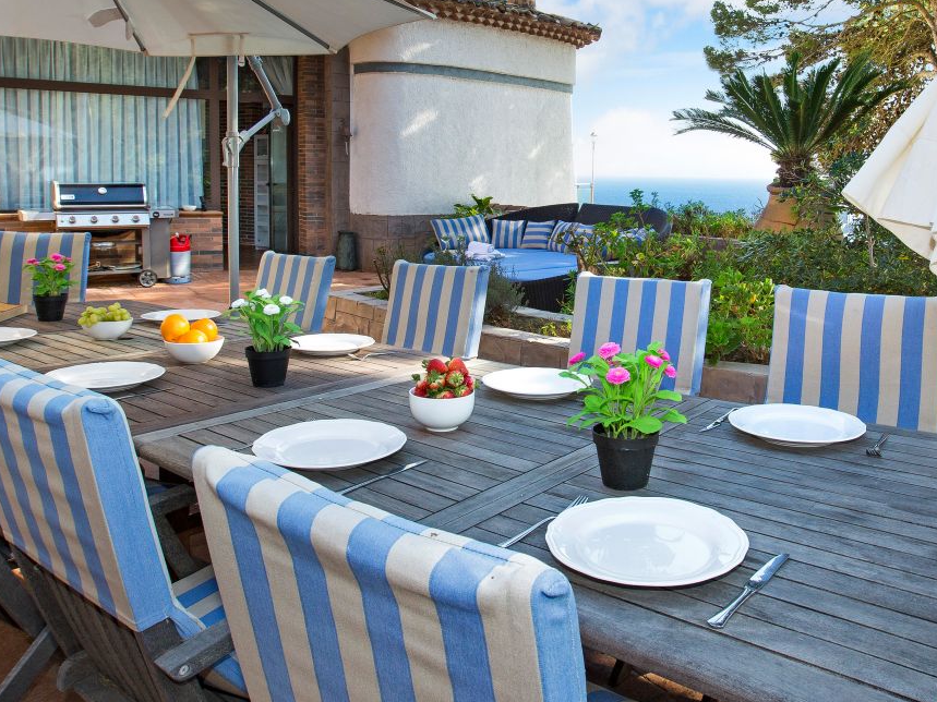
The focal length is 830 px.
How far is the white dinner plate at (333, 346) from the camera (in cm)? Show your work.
Opposite edges: (291, 344), (374, 343)
Real span parallel to the image plane ≈ 30.7 cm
Span in pixels = √((374 − 291)² + (344 − 343)²) = 83 px
Depth = focal length × real span / span in pixels = 830 × 30.7 / 83 = 307.0 cm
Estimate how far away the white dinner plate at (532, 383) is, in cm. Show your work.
Opposite edges: (482, 383), (584, 383)
Real span parallel to the image plane ≈ 31.4 cm
Span in pixels = 584 − 482 = 102 px
Depth = focal length × real span / span in pixels = 830 × 31.4 / 102 = 255.5 cm
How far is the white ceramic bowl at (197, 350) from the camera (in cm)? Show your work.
Opposite edges: (165, 347), (224, 342)
Real span parallel to the image plane ≈ 20.1 cm
Span in pixels = √((224 − 165)² + (347 − 342)²) = 59 px
Depth = focal length × real span / span in pixels = 830 × 20.1 / 59 = 282.8 cm
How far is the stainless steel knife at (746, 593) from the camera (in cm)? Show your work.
Opposite edges: (785, 553), (710, 628)
Real span parallel to the image plane ≈ 16.9 cm
Span in pixels = √((785 − 710)² + (628 − 553)²) = 106 px
Depth = focal length × real span / span in pixels = 830 × 16.9 / 106 = 132.3 cm
